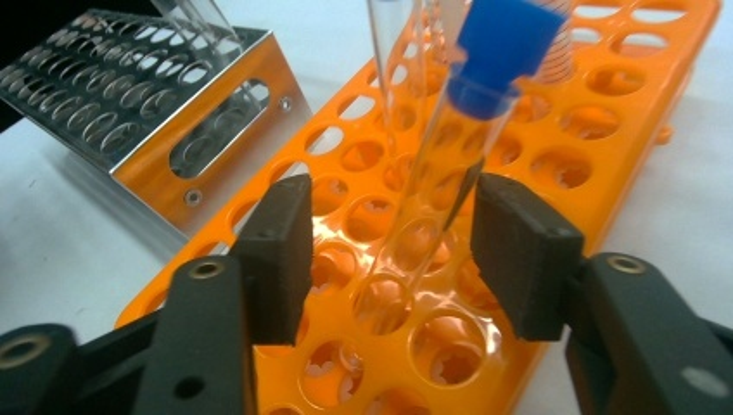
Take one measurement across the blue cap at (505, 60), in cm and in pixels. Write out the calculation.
Physical span ≈ 1.4 cm
Endpoints: (458, 40), (532, 72)
Span in pixels = √((532 − 458)² + (72 − 40)²) = 81 px
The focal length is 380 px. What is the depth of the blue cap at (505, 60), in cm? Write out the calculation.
Depth = focal length × physical span / span in pixels = 380 × 1.4 / 81 = 6.6 cm
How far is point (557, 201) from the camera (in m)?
0.112
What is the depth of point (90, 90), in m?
0.209
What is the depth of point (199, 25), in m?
0.184
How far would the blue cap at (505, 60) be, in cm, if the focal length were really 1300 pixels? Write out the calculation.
Depth = focal length × physical span / span in pixels = 1300 × 1.4 / 81 = 22.5 cm
